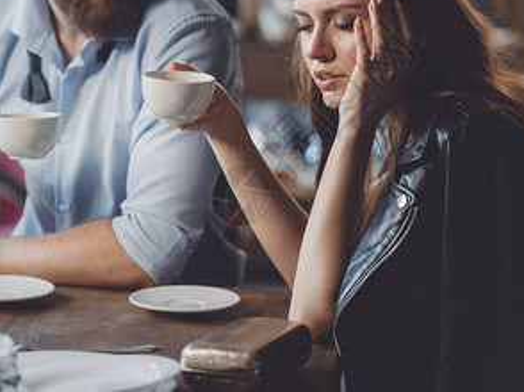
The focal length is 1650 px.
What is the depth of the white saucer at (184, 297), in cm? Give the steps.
Endpoints: (128, 299), (241, 299)
Actual size ≈ 15.4 cm
Size in pixels = 241 - 128 = 113 px
Distance = focal length * actual size / size in pixels = 1650 * 15.4 / 113 = 224.9 cm
